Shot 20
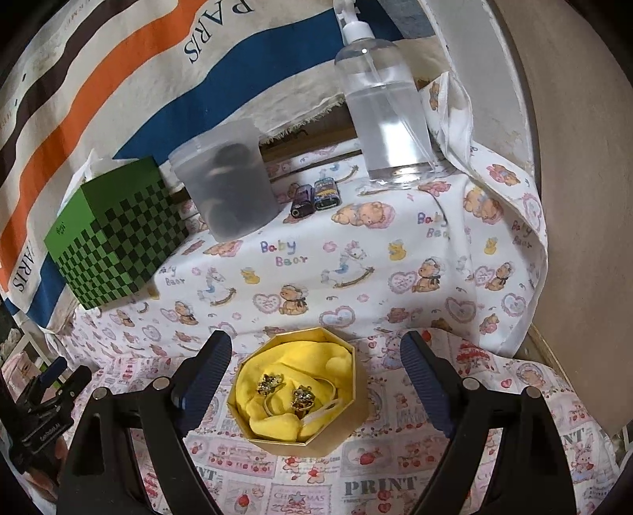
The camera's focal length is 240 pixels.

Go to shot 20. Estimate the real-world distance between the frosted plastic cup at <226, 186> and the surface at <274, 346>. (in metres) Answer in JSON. {"estimate_m": 0.165}
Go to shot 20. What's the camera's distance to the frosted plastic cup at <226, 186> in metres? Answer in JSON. {"estimate_m": 0.202}
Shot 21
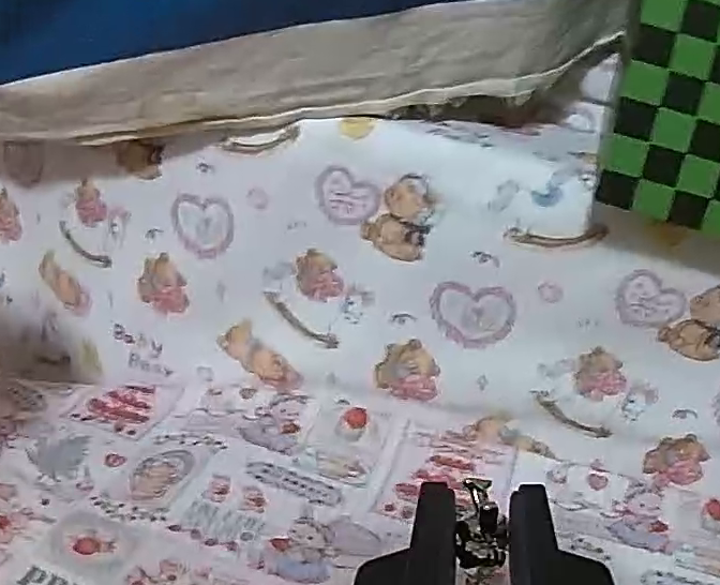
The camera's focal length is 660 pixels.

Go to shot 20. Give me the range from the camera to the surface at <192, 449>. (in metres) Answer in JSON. {"estimate_m": 0.179}
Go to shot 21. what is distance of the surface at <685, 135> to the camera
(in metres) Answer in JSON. {"estimate_m": 0.198}
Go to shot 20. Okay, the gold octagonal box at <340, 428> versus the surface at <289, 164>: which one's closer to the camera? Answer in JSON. {"estimate": "gold octagonal box at <340, 428>"}
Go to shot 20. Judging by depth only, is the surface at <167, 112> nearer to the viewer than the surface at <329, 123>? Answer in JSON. {"estimate": true}
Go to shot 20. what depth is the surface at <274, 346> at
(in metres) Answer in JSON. {"estimate_m": 0.240}
